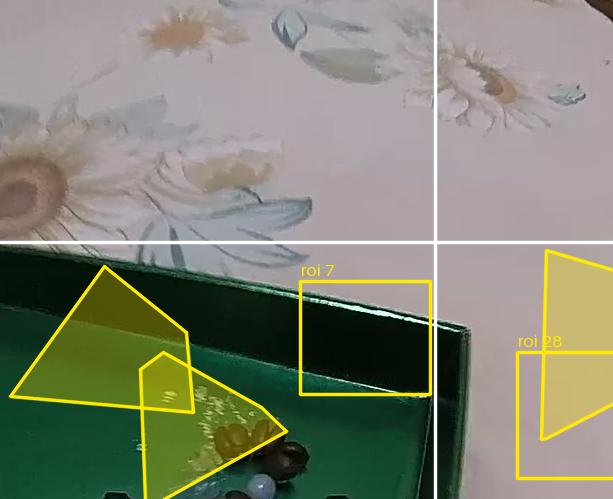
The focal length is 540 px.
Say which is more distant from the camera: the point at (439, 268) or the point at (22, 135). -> The point at (22, 135).
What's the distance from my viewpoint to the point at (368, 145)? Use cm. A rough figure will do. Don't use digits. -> Twenty-six centimetres.
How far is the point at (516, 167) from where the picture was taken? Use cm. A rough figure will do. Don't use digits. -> Twenty-six centimetres.
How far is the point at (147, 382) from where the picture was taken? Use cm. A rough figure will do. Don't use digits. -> Sixteen centimetres.
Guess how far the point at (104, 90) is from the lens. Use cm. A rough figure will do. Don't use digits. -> Thirty centimetres.
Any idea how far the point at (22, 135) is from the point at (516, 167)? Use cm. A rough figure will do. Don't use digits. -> Twenty-six centimetres.
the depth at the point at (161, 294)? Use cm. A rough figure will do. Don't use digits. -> Sixteen centimetres.
